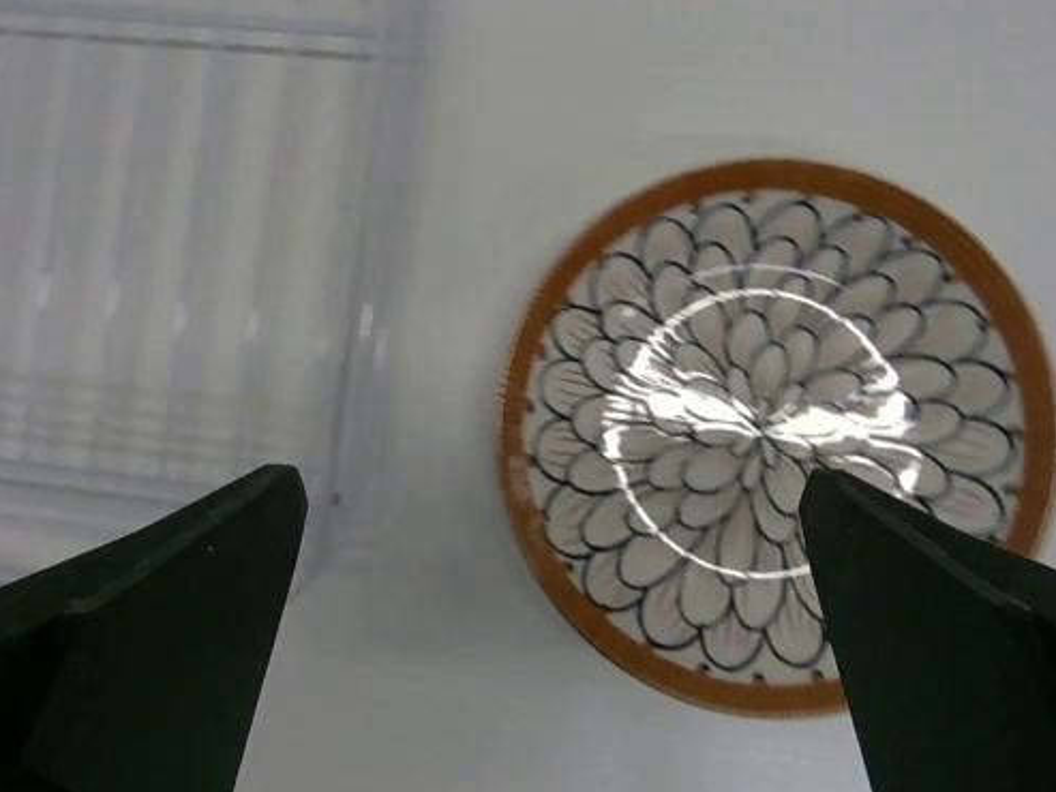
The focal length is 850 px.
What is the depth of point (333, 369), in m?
0.356
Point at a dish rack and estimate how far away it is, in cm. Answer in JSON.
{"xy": [138, 48], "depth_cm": 37.2}
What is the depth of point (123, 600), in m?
0.089
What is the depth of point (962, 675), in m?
0.090
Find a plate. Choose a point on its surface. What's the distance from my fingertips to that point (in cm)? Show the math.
Where the fingertips would meet: at (543, 486), depth ≈ 14.9 cm
Plate: at (761, 322), depth ≈ 33.9 cm
Forward = object depth - fingertip depth = 33.9 - 14.9 = 19.0 cm
Right of the fingertips ≈ 8.4 cm
Down from the fingertips ≈ -3.8 cm
Total distance = √(forward² + right² + down²) = √(19.0² + 8.4² + (-3.8)²) = 21.1 cm
